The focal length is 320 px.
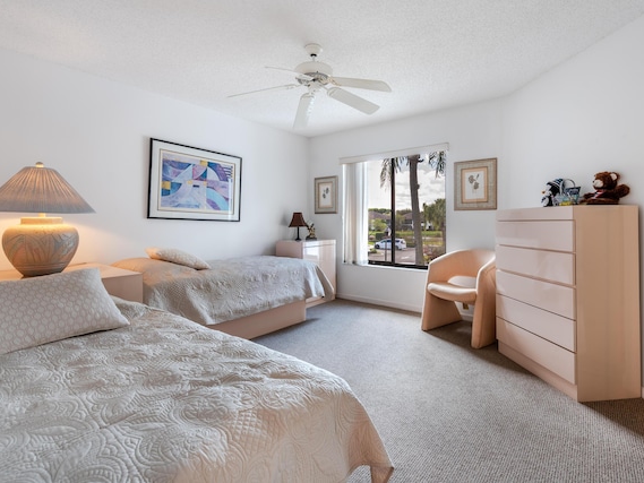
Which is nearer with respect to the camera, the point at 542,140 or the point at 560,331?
the point at 560,331

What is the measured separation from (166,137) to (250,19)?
5.94 feet

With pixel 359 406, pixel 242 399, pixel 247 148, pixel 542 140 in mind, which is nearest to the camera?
pixel 242 399

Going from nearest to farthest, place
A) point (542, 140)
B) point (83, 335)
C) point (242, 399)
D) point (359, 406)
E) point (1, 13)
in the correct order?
point (242, 399) < point (359, 406) < point (83, 335) < point (1, 13) < point (542, 140)

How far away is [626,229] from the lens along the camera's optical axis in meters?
2.09

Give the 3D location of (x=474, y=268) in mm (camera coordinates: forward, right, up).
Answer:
(3540, 1676, -299)

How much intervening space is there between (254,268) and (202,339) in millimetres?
1847

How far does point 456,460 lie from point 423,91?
10.3ft

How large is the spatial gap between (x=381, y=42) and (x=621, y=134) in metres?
1.80

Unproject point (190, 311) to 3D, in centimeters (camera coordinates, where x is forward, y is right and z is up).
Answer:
(264, -107, -57)

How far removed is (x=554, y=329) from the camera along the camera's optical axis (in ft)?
7.24

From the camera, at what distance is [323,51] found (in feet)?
8.27

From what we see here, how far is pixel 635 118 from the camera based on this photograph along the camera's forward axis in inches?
84.6

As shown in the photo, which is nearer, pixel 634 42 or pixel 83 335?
pixel 83 335

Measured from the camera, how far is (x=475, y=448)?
64.3 inches

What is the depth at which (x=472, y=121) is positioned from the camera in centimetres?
372

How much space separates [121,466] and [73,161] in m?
3.03

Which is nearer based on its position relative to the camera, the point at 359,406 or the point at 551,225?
the point at 359,406

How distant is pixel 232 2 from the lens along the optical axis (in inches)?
78.4

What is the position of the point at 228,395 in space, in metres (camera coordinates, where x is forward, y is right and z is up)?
(0.95, -0.27, -0.45)

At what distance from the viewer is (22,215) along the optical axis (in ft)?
8.71

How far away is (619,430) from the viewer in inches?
69.4

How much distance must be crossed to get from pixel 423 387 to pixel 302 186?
3.60 metres
